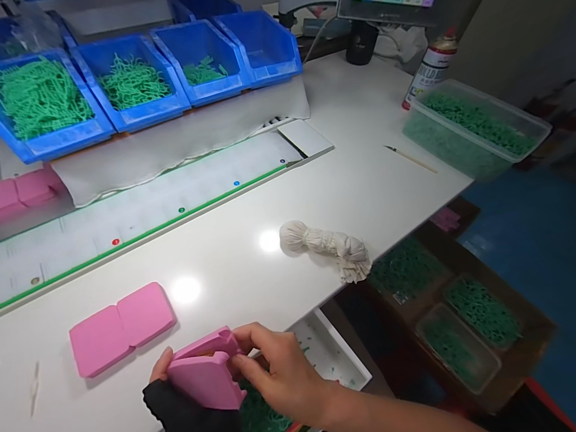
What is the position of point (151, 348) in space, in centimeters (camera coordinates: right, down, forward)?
(-18.7, 18.1, 33.3)

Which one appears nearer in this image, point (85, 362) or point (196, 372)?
point (196, 372)

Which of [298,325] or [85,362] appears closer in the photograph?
[85,362]

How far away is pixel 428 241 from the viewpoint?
0.705m

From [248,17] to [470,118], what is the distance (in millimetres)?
556

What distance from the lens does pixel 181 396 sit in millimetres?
247

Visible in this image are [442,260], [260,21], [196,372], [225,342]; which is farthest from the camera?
[442,260]

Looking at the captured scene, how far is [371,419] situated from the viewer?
0.834 feet

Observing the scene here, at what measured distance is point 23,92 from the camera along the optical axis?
351 millimetres

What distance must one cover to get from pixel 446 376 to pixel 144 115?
2.446 ft

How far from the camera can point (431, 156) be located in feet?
1.854

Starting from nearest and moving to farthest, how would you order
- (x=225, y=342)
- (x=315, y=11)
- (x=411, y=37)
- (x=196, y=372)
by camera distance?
(x=196, y=372) → (x=225, y=342) → (x=315, y=11) → (x=411, y=37)

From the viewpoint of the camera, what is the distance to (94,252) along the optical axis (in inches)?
15.67

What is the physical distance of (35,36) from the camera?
420 millimetres

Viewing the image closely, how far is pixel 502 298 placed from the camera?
598 millimetres

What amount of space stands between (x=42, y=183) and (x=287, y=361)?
0.552 metres

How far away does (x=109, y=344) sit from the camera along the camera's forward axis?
31.5 cm

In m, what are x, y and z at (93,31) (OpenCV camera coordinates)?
(-0.430, -0.408, 0.537)

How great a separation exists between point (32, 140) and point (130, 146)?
0.408 ft

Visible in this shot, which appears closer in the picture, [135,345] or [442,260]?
[135,345]

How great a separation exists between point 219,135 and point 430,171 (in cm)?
48.3

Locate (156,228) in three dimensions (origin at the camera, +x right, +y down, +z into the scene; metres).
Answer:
(-0.232, 0.022, 0.427)

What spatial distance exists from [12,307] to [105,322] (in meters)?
0.145
